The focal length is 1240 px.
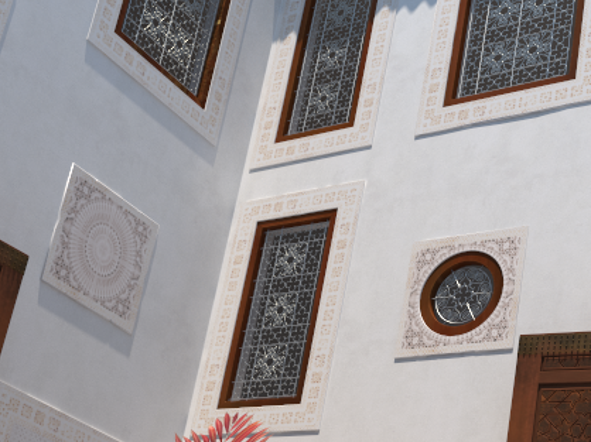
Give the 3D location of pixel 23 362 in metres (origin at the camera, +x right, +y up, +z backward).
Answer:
(-1.08, -0.57, -4.94)

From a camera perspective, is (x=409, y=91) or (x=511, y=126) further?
(x=409, y=91)

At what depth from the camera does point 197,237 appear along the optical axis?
233 inches

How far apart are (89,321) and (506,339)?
1757 millimetres

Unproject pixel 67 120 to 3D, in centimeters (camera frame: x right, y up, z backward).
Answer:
(-96, 41, -534)

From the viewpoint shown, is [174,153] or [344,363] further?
[174,153]

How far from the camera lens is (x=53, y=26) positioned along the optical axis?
5.36 metres

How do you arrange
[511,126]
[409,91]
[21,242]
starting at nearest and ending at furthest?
[21,242], [511,126], [409,91]

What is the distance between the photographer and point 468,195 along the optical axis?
210 inches

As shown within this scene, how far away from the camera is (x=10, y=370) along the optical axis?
4.88 metres

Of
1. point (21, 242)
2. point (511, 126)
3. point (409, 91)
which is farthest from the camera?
point (409, 91)

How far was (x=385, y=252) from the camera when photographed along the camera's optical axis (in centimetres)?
546

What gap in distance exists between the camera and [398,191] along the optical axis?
220 inches

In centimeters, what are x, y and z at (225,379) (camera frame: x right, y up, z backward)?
(-32, -73, -566)

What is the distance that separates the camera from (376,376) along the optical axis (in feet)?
16.9

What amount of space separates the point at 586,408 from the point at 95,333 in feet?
6.91

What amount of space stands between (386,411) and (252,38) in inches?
91.4

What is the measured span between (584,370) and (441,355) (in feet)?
2.31

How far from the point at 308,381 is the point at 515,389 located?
108cm

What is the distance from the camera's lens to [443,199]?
5.41m

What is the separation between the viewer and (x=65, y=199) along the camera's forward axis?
17.2ft

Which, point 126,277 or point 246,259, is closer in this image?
point 126,277

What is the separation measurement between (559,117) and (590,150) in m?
0.25
